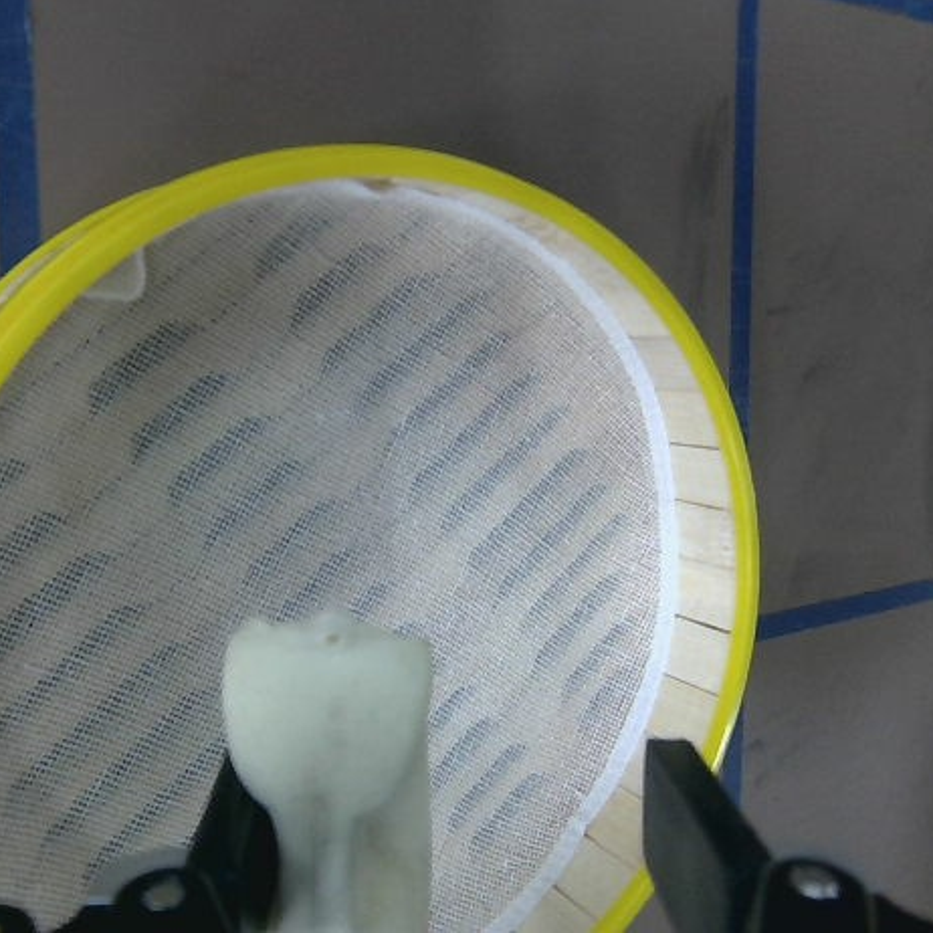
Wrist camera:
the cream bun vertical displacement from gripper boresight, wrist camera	up by 17 mm
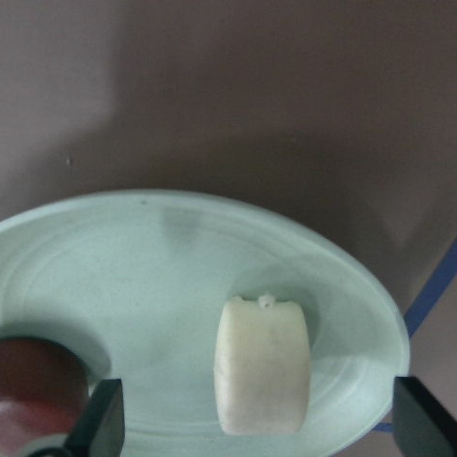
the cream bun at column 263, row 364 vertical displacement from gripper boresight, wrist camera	up by 7 mm
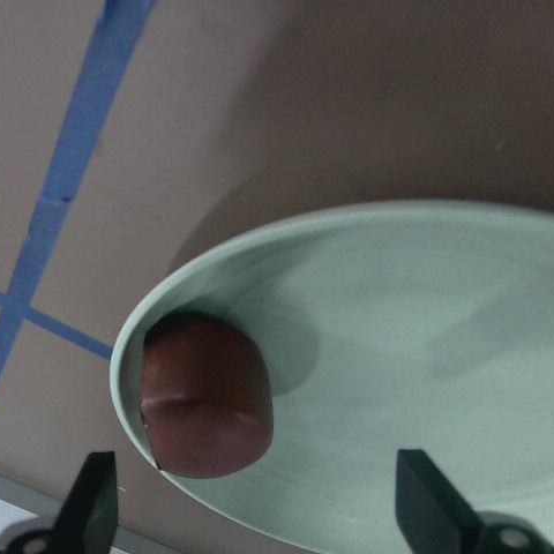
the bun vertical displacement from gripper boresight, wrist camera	up by 24 mm
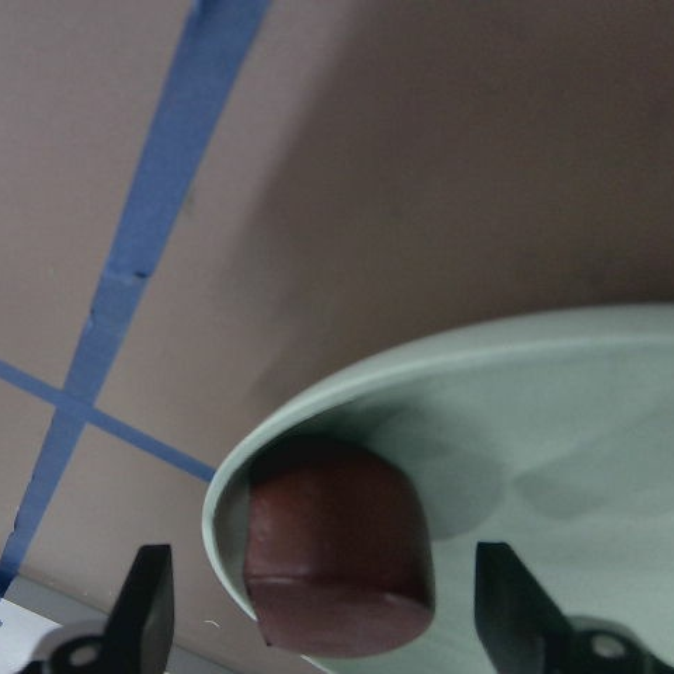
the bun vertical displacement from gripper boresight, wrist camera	up by 19 mm
